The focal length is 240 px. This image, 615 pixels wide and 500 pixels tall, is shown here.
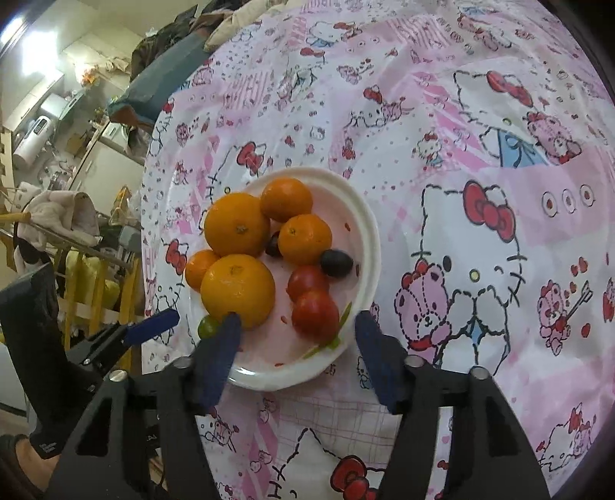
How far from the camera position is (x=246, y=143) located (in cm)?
28.8

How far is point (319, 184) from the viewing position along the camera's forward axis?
7.69 inches

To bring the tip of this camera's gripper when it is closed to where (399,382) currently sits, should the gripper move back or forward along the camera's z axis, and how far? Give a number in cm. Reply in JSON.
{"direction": "back", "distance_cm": 6.2}

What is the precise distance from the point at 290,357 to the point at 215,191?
8.89 inches

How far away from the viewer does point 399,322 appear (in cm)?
13.6

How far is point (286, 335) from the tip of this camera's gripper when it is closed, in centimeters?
6.3

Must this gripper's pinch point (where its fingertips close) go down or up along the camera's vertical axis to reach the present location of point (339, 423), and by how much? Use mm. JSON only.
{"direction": "down", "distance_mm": 81}

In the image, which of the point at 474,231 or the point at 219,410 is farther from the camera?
the point at 219,410

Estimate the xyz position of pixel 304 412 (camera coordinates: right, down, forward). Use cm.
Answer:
(0.5, 11.9, 15.3)

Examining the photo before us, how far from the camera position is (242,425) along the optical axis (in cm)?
17.5

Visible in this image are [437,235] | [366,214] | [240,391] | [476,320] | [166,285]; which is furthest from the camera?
[166,285]

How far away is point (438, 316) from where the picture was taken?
0.12 m

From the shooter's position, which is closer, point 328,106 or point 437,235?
point 437,235

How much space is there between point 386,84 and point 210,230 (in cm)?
23.9

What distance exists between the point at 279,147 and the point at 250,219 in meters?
0.10

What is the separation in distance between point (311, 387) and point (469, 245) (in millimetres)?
146

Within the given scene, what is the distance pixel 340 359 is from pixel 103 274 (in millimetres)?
1679

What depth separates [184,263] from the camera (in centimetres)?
26.1

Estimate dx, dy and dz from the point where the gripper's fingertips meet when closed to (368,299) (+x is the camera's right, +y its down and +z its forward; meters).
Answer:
(0.041, -0.011, 0.006)

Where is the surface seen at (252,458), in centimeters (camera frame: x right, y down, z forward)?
(-4.1, 18.1, 15.2)

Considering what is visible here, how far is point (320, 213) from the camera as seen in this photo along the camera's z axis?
0.20m

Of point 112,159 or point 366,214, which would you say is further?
point 112,159

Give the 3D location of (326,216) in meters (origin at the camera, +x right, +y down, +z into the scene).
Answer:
(0.024, -0.033, 0.194)

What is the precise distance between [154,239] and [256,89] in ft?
1.04

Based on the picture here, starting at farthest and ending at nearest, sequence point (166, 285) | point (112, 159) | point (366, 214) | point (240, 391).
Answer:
point (112, 159) > point (166, 285) > point (240, 391) > point (366, 214)

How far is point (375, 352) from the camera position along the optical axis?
0.09 metres

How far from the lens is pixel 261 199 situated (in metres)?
0.21
